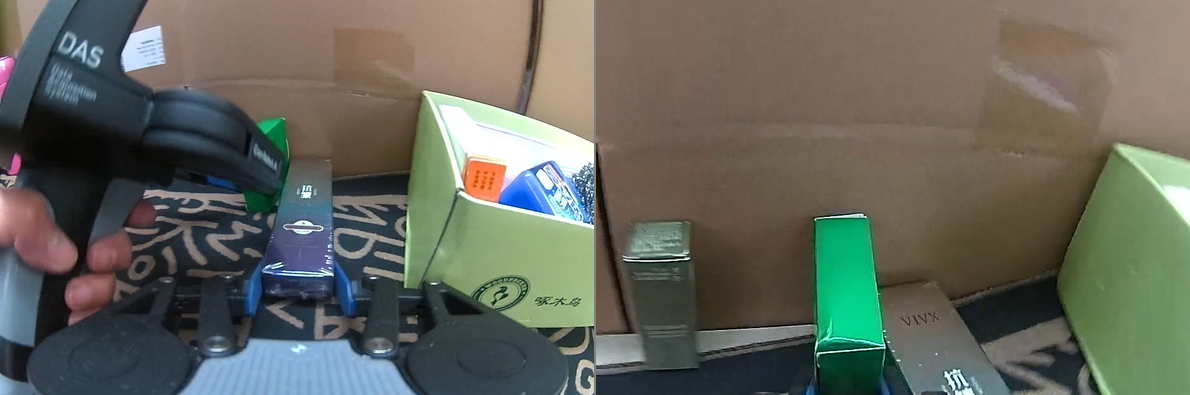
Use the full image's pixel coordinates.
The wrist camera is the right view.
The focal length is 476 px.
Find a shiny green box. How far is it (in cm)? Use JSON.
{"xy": [846, 315], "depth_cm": 13.5}
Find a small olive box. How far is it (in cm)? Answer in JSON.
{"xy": [660, 289], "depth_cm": 16.5}
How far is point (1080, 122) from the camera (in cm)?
19.7
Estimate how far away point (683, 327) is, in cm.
17.9
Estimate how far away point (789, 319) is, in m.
0.225
